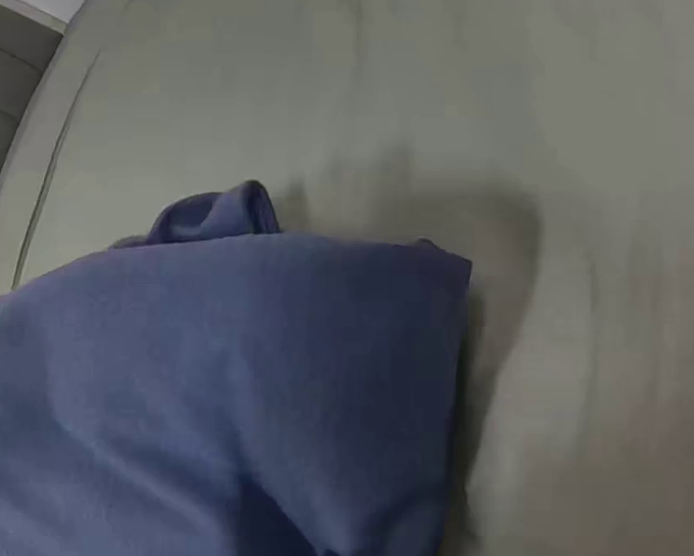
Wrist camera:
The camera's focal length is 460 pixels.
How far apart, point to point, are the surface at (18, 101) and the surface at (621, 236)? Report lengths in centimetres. The distance of the surface at (18, 101) from the surface at (621, 236) is about 116.2 centimetres.
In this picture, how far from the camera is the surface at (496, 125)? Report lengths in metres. The surface at (496, 125) is at a depth of 0.106 metres.
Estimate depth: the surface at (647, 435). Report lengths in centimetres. The distance between the lens and the surface at (647, 435) is 6.5 centimetres.
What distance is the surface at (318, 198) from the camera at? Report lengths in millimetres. The surface at (318, 198) appears at a camera distance of 132 millimetres.
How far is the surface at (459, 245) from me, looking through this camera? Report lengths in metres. The distance from the camera to the surface at (459, 245) is 0.101 metres.
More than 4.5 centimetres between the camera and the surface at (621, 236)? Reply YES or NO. YES
